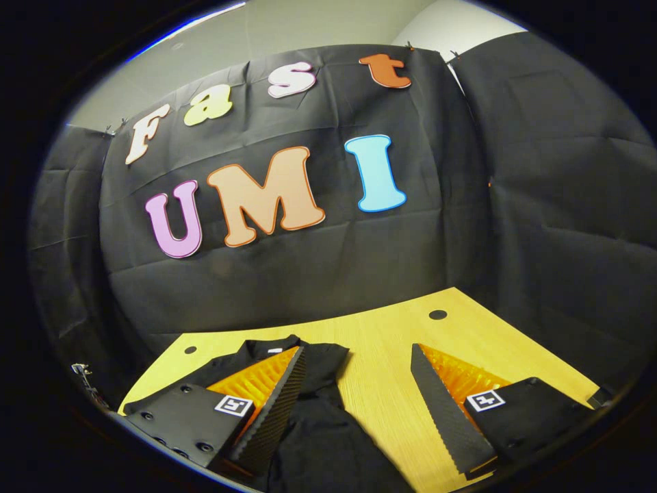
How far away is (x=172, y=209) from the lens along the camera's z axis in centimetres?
71.9

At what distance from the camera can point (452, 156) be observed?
2.340ft

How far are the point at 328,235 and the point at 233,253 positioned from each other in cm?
33.9

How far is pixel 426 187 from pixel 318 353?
686 millimetres

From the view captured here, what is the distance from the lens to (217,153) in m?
0.688

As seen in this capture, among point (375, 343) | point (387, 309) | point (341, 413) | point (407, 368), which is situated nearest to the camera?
point (341, 413)

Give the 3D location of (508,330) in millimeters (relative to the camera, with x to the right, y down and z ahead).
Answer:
(450, 228, 395)

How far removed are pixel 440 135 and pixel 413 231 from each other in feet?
1.463

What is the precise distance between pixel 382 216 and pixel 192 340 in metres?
0.856

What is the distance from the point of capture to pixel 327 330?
24.98 inches

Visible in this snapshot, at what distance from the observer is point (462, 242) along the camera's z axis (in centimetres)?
75.6

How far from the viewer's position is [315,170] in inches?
27.91

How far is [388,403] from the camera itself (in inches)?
11.65

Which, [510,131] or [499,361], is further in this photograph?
[510,131]

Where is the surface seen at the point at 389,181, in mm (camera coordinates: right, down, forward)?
(199, -255, 719)

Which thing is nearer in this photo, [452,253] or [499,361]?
[499,361]

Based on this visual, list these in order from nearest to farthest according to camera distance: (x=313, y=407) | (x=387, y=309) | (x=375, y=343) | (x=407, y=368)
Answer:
(x=313, y=407), (x=407, y=368), (x=375, y=343), (x=387, y=309)

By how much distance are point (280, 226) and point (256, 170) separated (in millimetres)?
231

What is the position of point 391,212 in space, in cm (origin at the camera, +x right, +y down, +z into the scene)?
(20.7, -13.2, 72.9)

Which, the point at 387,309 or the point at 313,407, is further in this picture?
the point at 387,309

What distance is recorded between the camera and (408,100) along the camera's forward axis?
2.239 ft

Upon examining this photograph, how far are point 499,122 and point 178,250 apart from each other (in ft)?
4.607

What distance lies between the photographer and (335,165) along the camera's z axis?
711 millimetres
